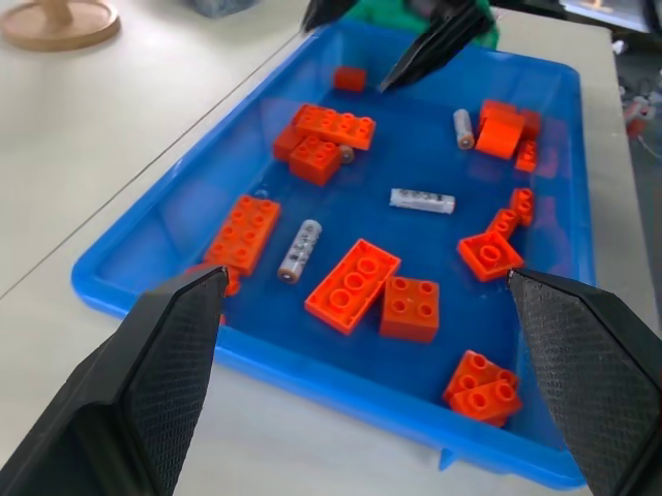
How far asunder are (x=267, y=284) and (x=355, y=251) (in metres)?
0.058

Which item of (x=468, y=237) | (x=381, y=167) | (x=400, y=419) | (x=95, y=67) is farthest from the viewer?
(x=95, y=67)

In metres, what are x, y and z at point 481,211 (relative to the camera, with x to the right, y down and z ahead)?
(0.112, -0.032, 0.305)

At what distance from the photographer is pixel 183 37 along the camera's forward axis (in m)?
0.493

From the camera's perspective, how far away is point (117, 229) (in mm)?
206

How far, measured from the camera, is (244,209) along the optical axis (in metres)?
0.282

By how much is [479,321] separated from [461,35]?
0.177 metres

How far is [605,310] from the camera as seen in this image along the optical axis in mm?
71

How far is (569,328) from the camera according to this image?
7.7 centimetres

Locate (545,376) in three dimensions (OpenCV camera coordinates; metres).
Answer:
(0.046, 0.026, 0.088)

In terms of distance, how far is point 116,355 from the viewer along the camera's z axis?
0.062 m

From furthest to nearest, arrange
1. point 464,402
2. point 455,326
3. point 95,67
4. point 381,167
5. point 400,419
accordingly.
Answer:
point 95,67, point 381,167, point 455,326, point 464,402, point 400,419

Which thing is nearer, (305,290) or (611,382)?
(611,382)

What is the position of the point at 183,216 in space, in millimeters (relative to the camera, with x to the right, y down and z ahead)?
(-89, -23, 247)

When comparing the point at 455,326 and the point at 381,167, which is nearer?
the point at 455,326

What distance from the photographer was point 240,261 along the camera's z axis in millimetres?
252

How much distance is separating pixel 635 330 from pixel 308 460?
0.170m

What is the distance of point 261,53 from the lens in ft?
1.558

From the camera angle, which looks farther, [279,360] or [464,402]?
[464,402]

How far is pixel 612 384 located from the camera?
66 mm

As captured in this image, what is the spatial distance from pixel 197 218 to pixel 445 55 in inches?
7.35

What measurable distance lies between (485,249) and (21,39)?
525 millimetres

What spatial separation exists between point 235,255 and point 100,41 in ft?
1.279
